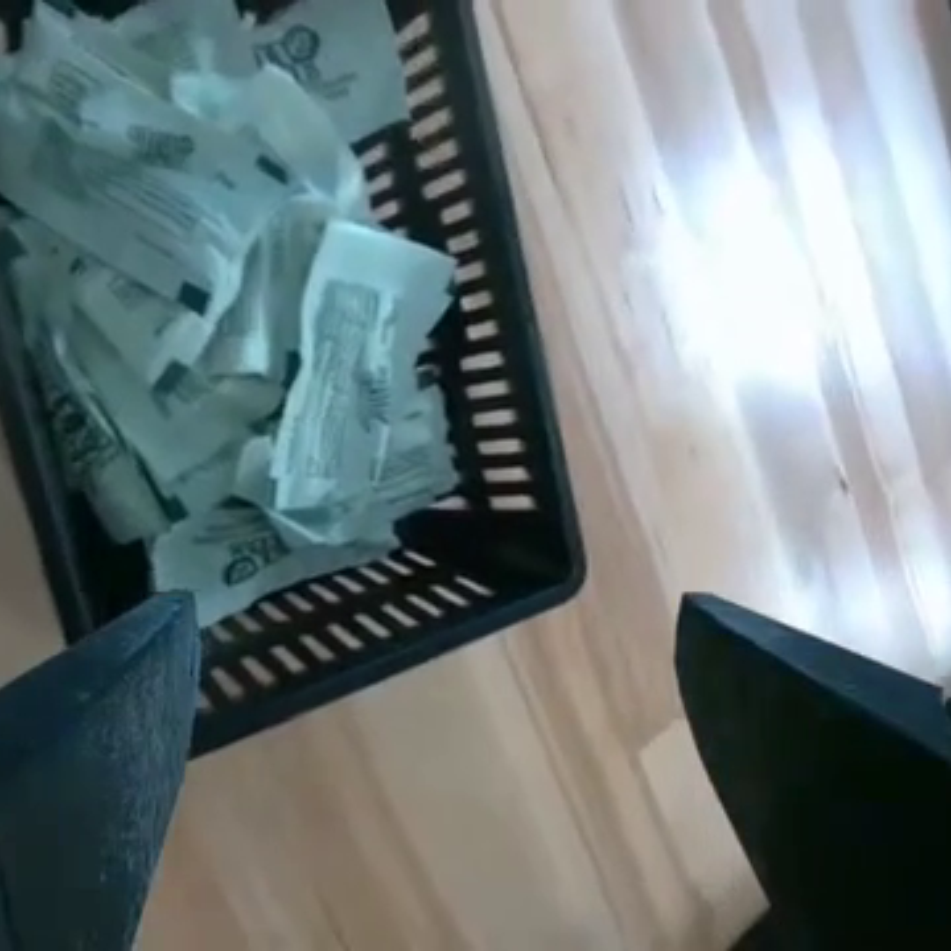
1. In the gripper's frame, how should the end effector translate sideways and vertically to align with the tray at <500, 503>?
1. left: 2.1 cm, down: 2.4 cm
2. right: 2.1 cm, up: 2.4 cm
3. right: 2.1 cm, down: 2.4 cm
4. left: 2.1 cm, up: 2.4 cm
3.
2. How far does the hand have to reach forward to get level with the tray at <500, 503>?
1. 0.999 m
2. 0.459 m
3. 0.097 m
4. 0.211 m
3.
